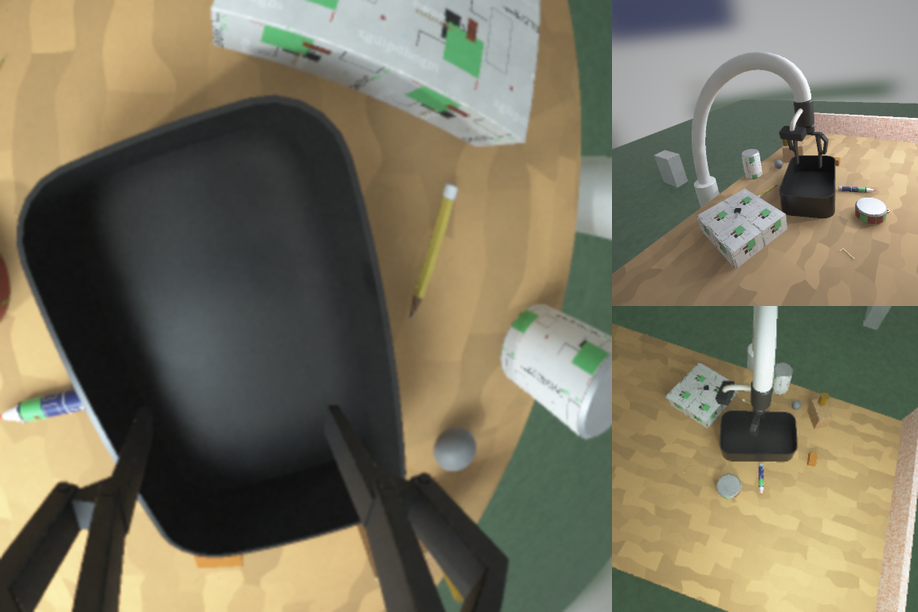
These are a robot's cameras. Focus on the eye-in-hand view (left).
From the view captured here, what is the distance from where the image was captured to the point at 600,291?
1487mm

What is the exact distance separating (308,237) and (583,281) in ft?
5.68

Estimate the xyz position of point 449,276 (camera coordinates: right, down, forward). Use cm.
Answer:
(11.2, -2.2, 28.6)

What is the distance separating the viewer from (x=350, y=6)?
0.537ft

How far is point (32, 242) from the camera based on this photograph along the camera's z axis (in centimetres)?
16.0

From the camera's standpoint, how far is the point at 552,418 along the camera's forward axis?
165.1cm

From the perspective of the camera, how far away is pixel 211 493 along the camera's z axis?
0.972 ft

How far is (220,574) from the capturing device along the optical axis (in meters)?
0.35

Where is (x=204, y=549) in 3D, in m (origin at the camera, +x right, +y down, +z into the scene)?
(-0.065, 0.179, 0.238)

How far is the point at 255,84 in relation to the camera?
21.8 cm

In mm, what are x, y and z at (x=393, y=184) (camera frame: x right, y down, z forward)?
(63, -83, 256)

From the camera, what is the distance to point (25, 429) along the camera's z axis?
255 millimetres

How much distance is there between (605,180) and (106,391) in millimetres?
484

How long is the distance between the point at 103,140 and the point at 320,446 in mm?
281

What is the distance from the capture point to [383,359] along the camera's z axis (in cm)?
21.8
